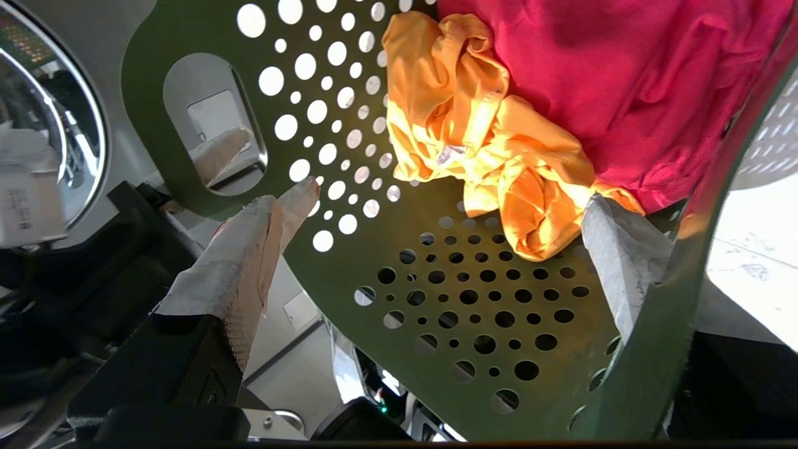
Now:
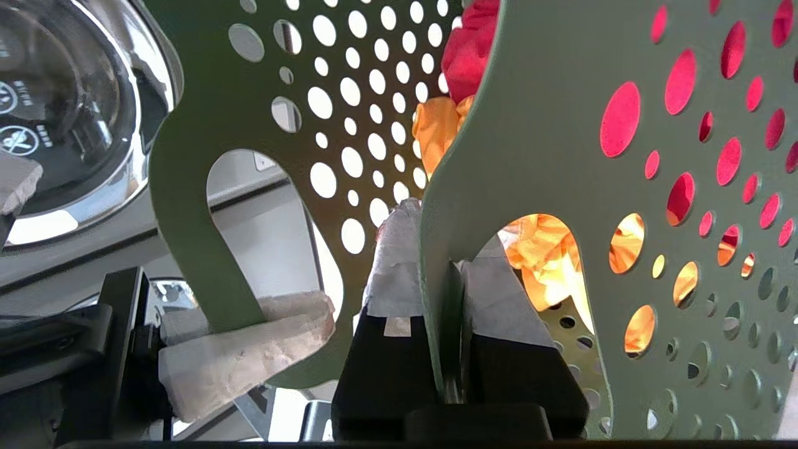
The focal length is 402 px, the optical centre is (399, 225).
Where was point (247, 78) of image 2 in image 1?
out of view
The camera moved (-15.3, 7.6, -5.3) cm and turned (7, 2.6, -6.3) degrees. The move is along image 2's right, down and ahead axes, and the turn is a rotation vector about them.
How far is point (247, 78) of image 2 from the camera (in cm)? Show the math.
Same point in image 1: out of view, so can't triangulate
Depth ≈ 17.6 cm
